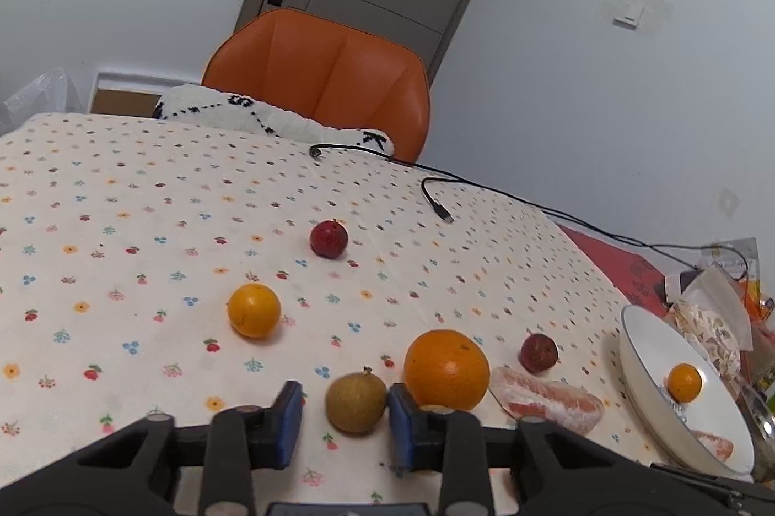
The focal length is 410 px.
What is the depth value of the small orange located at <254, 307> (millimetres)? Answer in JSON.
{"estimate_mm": 182}
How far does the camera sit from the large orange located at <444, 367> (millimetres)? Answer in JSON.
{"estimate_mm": 174}
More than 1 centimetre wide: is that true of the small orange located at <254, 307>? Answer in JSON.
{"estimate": true}
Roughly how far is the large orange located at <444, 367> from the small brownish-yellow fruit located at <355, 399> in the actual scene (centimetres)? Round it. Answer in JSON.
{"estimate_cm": 4}
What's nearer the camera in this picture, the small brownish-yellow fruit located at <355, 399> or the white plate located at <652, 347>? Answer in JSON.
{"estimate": "small brownish-yellow fruit"}
